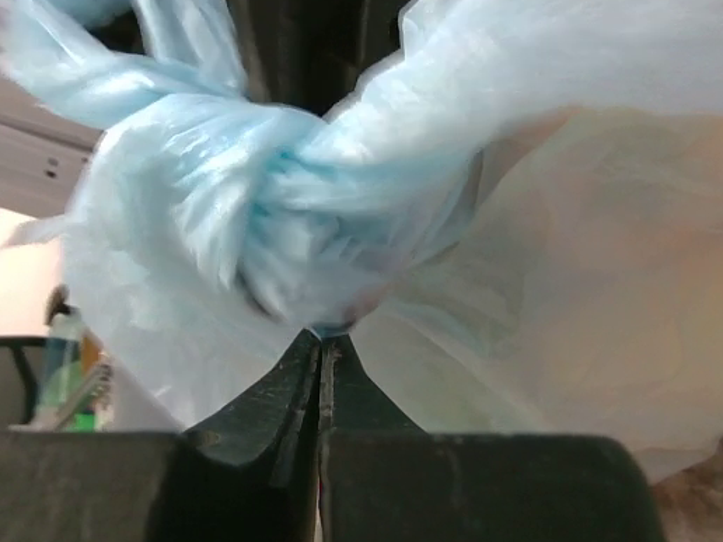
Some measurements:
proximity winner the surface at 129,401 vs the surface at 44,310 = the surface at 129,401
which nearer the surface at 329,293 vs the surface at 488,458 = the surface at 488,458
the surface at 719,493 distance from viewpoint = 22.3 centimeters
d(the surface at 387,0, the surface at 719,493) = 22.4 centimeters
the surface at 129,401 → the surface at 488,458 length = 88.8 centimeters
the surface at 379,35 distance to camera = 14.8 centimeters
the surface at 329,293 ↔ the surface at 44,310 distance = 207.9 centimeters
